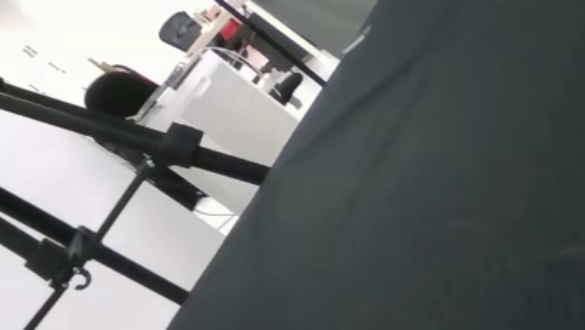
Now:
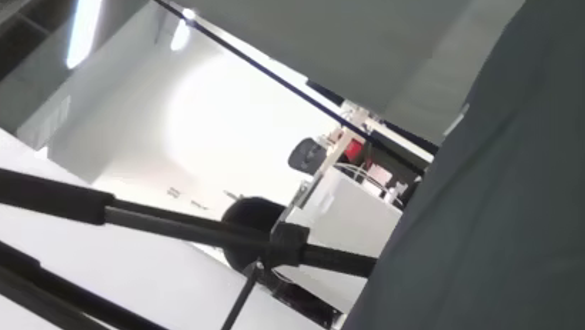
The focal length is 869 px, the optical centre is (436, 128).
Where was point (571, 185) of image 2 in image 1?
[472, 153]
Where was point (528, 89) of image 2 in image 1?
[433, 36]
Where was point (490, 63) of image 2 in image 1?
out of view
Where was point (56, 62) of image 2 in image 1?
out of view
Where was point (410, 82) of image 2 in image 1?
out of view
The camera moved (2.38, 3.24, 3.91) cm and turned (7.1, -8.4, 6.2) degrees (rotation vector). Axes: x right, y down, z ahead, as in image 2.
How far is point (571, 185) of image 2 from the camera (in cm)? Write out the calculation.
Same point in image 1: (472, 153)
Lens distortion: small
With the camera's turn undone = (472, 153) rotated by (-7.1, 8.4, -6.2) degrees = (611, 252)
Disparity in y = 252 - 185 = 67 px
Pixels from centre = 252 - 128 = 124 px
Depth = (focal length * move down - pixels from centre * move ahead) / disparity = (869 * 3.24 - 124 * 3.91) / 67 = (2815.56 - 484.84) / 67 = 2330.72 / 67 = 34.8 cm
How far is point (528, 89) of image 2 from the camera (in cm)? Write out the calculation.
Same point in image 1: (433, 36)
Lens distortion: small
With the camera's turn undone = (433, 36) rotated by (-7.1, 8.4, -6.2) degrees = (557, 138)
Disparity in y = 138 - 89 = 49 px
Pixels from centre = 138 - 128 = 10 px
Depth = (focal length * move down - pixels from centre * move ahead) / disparity = (869 * 3.24 - 10 * 3.91) / 49 = (2815.56 - 39.1) / 49 = 2776.46 / 49 = 56.7 cm
